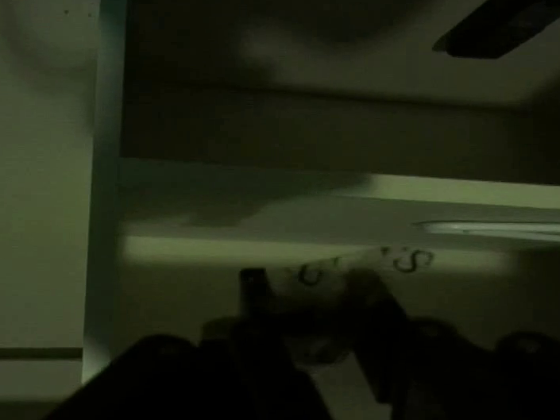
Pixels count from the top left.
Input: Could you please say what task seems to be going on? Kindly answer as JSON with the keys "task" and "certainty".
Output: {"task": "handling a pale item with dark lettering at a shelf, perhaps placing it or taking it out", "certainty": "low"}
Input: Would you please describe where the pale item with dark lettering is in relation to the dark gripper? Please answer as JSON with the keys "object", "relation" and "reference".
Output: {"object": "pale item with dark lettering", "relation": "between the fingers of", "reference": "dark gripper"}
Input: Give an estimate of the distance between the bottom shelf at (394,60) and point (320,124). I need it in centimeters. Reply in plain English.
Output: approx 13.0 centimetres
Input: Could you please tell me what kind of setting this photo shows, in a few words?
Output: A dimly lit shelving unit
